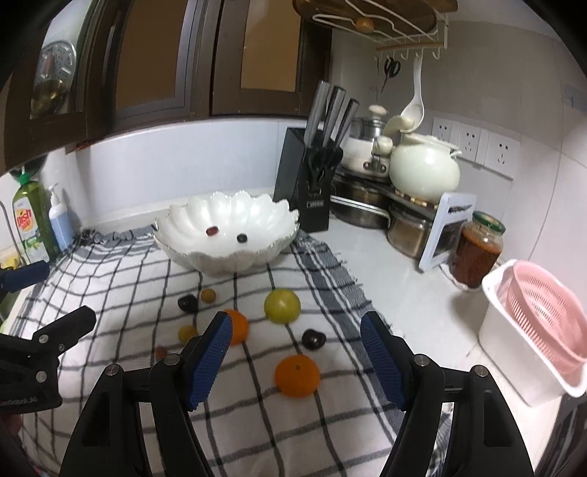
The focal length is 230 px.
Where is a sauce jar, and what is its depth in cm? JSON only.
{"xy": [480, 246], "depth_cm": 32.6}
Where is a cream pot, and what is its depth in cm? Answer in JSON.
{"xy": [425, 169], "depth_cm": 34.9}
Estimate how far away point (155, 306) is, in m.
0.287
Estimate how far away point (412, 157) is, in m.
0.356
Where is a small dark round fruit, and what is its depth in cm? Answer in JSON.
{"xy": [312, 340], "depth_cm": 25.1}
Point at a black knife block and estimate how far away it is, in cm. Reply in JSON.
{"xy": [294, 184], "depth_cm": 45.8}
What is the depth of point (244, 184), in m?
0.585
